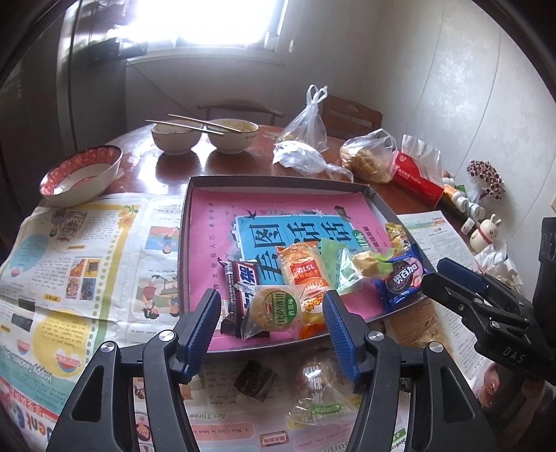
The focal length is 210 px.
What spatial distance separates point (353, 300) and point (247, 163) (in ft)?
1.08

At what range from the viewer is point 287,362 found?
166mm

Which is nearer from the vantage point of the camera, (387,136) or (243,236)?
(243,236)

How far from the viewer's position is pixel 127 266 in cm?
19.4

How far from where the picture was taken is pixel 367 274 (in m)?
0.21

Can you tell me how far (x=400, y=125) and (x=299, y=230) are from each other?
1.16 meters

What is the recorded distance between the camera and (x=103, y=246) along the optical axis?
7.86 inches

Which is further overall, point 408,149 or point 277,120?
point 277,120

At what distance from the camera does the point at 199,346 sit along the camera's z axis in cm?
7.8

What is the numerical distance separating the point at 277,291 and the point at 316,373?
0.07 m

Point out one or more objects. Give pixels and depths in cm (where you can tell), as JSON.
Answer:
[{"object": "round green-label biscuit pack", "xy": [275, 308], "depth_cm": 15.3}, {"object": "clear pack", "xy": [316, 396]}, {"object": "orange cake pack", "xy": [302, 268], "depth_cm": 20.3}, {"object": "green-wrapped sweet", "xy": [361, 264], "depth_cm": 21.5}, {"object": "red-rimmed bowl", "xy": [80, 174]}, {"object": "blue Oreo pack", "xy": [400, 278], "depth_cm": 21.0}]

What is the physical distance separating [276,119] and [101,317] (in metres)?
1.31

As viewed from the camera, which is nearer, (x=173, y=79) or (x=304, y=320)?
(x=304, y=320)

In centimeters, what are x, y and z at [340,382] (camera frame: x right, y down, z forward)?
(5.6, 12.3, 14.7)

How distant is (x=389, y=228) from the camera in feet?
0.91

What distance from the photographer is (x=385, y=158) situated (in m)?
0.46

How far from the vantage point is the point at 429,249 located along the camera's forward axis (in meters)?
0.34

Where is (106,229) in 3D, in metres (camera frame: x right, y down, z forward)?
(-0.220, -0.011, 0.219)
